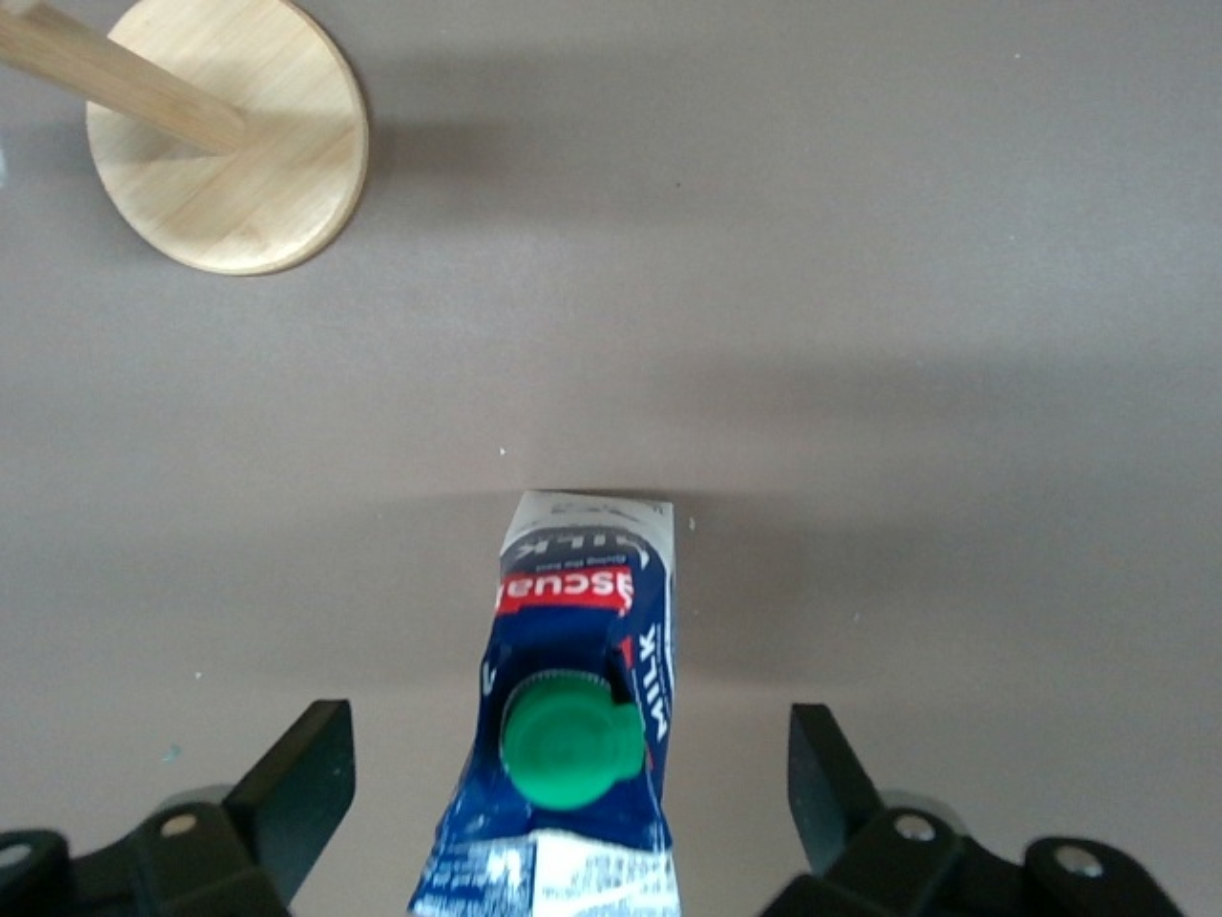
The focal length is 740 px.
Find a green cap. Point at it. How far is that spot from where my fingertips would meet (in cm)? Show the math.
Where the fingertips would meet: at (570, 746), depth ≈ 16.4 cm
Green cap: at (569, 740), depth ≈ 18.2 cm
Forward = object depth - fingertip depth = 18.2 - 16.4 = 1.8 cm
Right of the fingertips ≈ -0.1 cm
Down from the fingertips ≈ 0.5 cm
Total distance = √(forward² + right² + down²) = √(1.8² + (-0.1)² + 0.5²) = 1.9 cm
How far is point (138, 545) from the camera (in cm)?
38.0
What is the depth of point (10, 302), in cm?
35.7
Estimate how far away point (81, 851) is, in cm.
41.6
